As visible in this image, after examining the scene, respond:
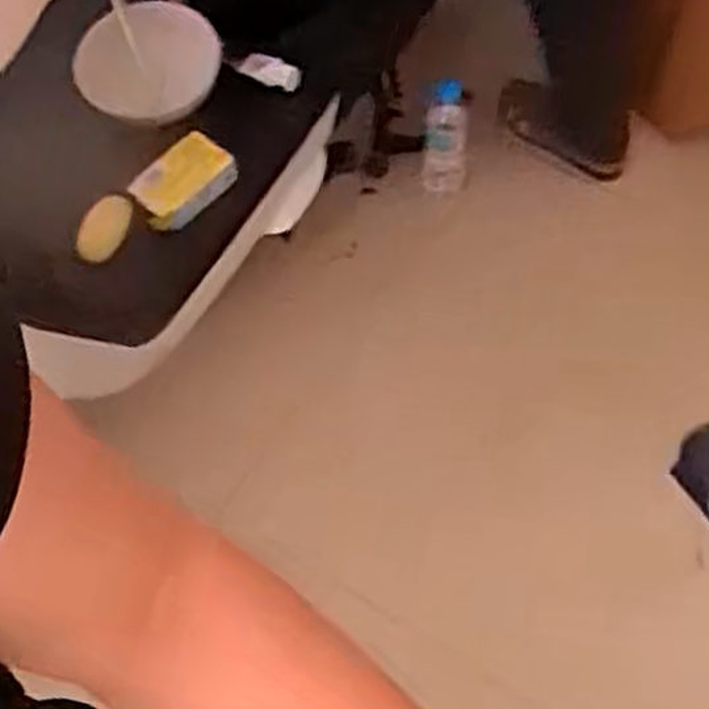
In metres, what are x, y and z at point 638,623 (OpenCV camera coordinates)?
(0.494, 0.468, 1.759)

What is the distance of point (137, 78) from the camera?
1.355 meters

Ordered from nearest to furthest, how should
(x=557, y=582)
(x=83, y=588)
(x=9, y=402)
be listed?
(x=9, y=402), (x=83, y=588), (x=557, y=582)

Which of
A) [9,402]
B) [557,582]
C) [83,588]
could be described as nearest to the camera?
[9,402]

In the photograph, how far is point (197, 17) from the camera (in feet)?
4.430

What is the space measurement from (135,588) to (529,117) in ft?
4.865

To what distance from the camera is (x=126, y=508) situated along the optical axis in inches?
13.47

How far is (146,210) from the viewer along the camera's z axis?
4.040 feet

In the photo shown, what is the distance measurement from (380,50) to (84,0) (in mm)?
399

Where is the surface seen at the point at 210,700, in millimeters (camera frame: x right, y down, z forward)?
(-52, 125, 364)

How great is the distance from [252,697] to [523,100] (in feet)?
4.789

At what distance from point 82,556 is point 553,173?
1580 millimetres

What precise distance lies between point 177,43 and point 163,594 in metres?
1.109

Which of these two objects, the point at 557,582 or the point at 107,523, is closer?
the point at 107,523

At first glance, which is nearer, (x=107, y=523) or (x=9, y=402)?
(x=9, y=402)

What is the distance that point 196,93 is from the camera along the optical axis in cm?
135.0

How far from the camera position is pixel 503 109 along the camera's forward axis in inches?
67.39

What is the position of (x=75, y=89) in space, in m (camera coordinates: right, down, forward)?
(-0.365, -0.344, 1.371)

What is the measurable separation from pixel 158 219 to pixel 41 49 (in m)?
0.319

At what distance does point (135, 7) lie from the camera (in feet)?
4.428

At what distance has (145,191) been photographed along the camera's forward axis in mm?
1241

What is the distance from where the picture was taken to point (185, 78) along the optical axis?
135.8 centimetres
